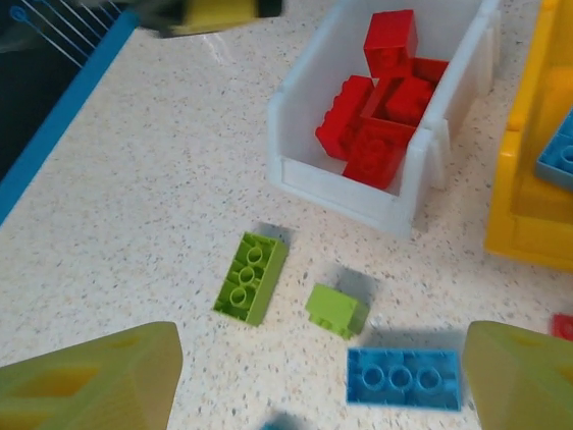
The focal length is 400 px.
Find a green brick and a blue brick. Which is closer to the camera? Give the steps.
Green brick: pixel (251, 278), depth ≈ 30.5 cm
Blue brick: pixel (571, 161), depth ≈ 25.5 cm
Depths: 25.5 < 30.5
Answer: blue brick
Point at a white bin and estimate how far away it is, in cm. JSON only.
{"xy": [455, 6], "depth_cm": 28.8}
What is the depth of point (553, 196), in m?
0.262
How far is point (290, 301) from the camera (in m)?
0.296
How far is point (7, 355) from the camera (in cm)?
36.8
